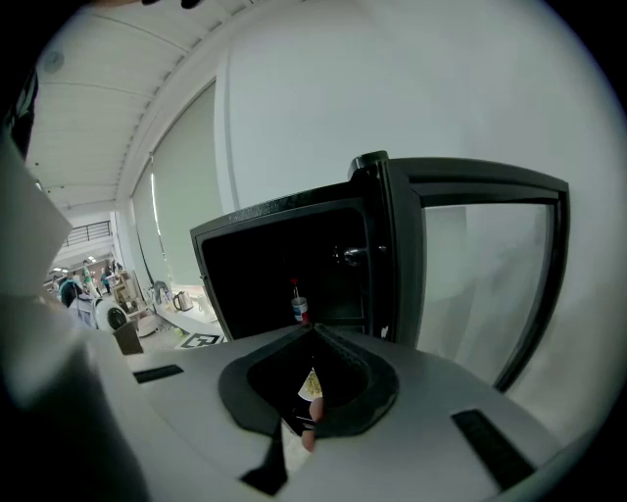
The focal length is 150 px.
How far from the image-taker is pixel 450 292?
0.12m

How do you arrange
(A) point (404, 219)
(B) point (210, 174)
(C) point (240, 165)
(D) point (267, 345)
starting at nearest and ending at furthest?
(D) point (267, 345) < (A) point (404, 219) < (C) point (240, 165) < (B) point (210, 174)

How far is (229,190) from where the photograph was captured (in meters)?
0.64

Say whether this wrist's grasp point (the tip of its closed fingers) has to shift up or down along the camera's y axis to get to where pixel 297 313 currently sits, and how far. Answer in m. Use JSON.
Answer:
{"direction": "down", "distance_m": 0.176}

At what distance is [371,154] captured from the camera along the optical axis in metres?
0.12

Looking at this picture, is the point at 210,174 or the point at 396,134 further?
the point at 210,174

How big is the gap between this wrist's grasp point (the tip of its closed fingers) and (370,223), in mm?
132

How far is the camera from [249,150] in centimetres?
57.3

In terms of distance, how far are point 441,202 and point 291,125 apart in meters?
0.63

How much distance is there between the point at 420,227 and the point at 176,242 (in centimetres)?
185.1

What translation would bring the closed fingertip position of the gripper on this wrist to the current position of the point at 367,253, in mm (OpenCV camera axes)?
(75, -51, 73)

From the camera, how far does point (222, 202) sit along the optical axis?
66.8cm

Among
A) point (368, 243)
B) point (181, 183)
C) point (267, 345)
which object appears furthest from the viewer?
point (181, 183)

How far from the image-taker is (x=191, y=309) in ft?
4.23

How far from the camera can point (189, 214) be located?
1.00m

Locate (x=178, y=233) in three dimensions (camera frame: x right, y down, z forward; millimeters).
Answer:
(-1313, -176, 1142)

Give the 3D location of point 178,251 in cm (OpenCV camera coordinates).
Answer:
(-139.3, -0.4, 121.8)

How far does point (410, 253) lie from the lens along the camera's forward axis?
0.11 metres

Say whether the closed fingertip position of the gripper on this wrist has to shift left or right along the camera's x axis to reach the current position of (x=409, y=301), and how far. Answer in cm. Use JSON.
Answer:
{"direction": "right", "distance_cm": 9.2}

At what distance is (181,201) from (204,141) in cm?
56.3

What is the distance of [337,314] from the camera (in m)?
0.53

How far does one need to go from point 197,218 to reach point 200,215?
0.189 feet

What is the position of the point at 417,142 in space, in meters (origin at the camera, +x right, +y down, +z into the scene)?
(0.331, -0.349, 0.351)

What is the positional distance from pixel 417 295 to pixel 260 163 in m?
0.70

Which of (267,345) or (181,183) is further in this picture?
(181,183)

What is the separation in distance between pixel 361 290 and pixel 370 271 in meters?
0.34

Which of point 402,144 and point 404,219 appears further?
point 402,144
